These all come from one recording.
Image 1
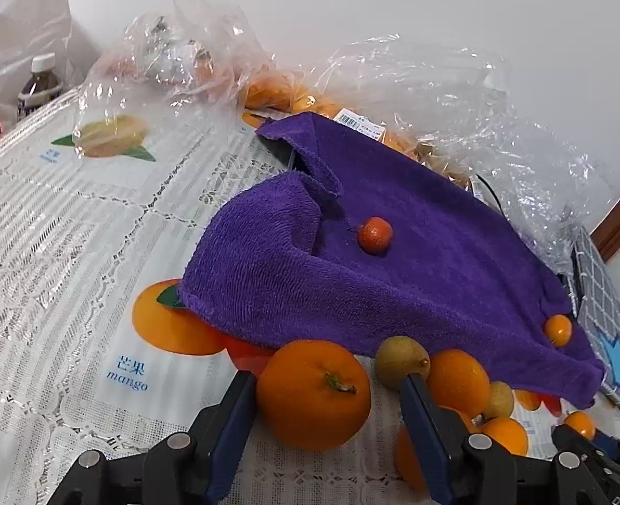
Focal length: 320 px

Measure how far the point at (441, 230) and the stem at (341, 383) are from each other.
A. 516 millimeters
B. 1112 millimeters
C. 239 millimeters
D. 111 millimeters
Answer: C
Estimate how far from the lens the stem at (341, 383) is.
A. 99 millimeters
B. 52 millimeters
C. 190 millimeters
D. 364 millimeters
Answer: A
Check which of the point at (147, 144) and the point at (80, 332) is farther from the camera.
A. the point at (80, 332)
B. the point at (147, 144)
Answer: B
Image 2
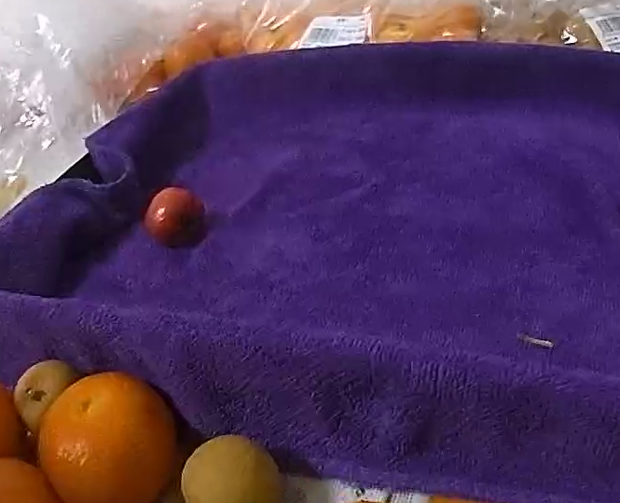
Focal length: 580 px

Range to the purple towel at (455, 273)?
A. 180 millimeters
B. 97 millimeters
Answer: A
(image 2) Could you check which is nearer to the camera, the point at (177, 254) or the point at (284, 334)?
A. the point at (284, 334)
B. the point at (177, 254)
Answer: A
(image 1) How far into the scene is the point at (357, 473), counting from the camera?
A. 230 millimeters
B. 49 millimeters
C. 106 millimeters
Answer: C
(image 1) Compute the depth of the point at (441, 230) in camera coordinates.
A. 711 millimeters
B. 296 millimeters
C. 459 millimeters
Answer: B
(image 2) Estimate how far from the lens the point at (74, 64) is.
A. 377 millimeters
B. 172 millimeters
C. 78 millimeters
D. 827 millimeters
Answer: A
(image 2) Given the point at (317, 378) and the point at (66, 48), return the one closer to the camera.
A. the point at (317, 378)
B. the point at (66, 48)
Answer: A
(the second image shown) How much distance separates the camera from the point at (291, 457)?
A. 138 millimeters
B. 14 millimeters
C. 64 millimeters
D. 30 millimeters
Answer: A
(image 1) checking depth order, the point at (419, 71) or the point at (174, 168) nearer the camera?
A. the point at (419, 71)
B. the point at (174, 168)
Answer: B
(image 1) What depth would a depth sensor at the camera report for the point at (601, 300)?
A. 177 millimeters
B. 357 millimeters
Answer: B
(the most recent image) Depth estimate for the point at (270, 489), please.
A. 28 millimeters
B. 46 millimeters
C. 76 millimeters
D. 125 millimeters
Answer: D
